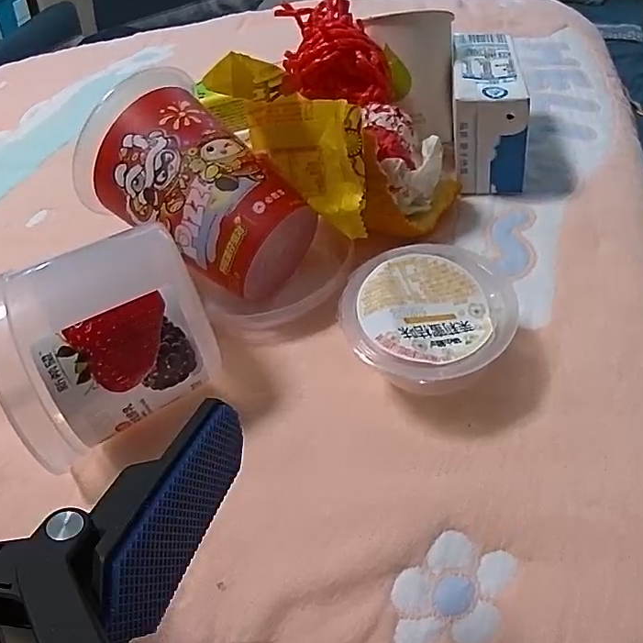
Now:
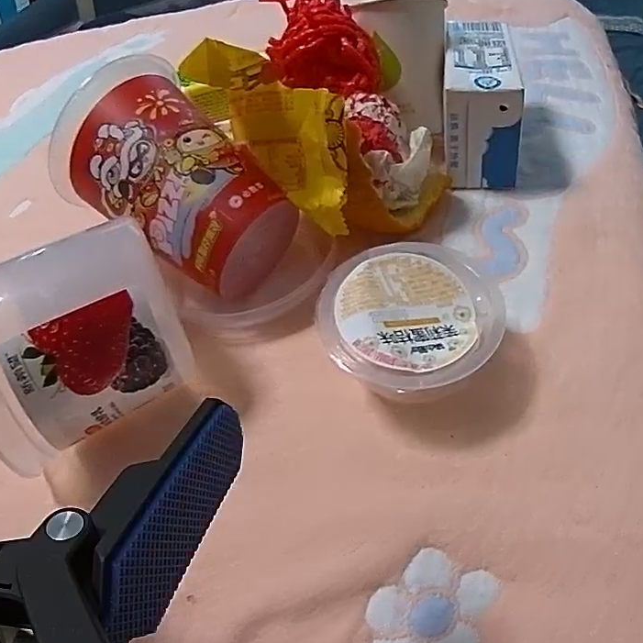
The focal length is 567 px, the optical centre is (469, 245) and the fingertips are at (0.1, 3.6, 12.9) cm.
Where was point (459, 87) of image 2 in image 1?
[468, 97]
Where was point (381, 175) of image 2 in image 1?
[396, 182]
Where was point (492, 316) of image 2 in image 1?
[505, 312]
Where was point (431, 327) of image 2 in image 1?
[448, 322]
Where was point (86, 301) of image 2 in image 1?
[119, 301]
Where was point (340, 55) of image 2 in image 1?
[355, 67]
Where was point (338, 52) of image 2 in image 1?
[352, 65]
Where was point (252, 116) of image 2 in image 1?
[273, 125]
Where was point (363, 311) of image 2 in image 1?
[384, 308]
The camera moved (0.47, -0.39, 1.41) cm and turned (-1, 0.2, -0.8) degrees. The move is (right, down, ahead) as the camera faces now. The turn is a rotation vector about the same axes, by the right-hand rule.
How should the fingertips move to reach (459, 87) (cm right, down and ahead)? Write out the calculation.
Match in image 1: (468, 97)
Lens distortion: small
With the camera's turn undone = (468, 97) rotated by (1, -0.2, 0.8) degrees = (468, 86)
Parallax in x = 468 - 459 = 9 px, too small to triangulate
Depth by eye: about 28.3 cm
Right of the camera: about -0.5 cm
Down from the camera: about -8.1 cm
From the fingertips = (right, down, depth) - fingertips = (-0.5, -8.1, 28.3) - (0.1, 3.6, 12.9) = (-0.6, -11.7, 15.4) cm
Between the fingers? no
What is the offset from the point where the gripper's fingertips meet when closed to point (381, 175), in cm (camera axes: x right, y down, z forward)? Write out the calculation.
Match in image 1: (396, 182)
Lens distortion: too large to triangulate
Depth by eye: about 26.4 cm
Right of the camera = (x - centre x) * depth / focal length = (381 - 469) * 26.4 / 567 = -4.1 cm
Down from the camera = (y - centre y) * depth / focal length = (175 - 245) * 26.4 / 567 = -3.3 cm
From the fingertips = (right, down, depth) - fingertips = (-4.1, -3.3, 26.4) - (0.1, 3.6, 12.9) = (-4.2, -6.9, 13.5) cm
Between the fingers? no
